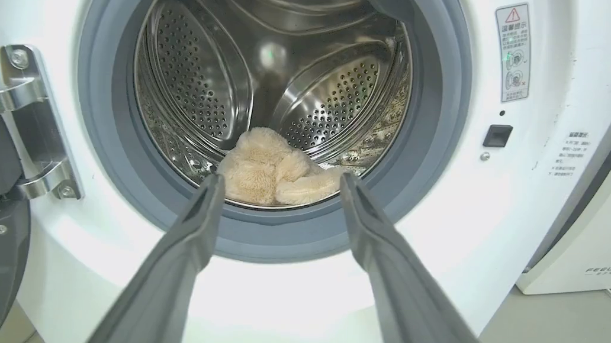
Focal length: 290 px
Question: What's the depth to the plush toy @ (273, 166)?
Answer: 16.9 inches

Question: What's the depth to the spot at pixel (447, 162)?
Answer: 11.5 inches

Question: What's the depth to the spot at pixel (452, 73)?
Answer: 9.6 inches

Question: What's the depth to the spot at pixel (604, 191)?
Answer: 21.4 inches

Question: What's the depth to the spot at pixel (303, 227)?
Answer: 14.3 inches

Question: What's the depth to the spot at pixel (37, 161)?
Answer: 9.5 inches

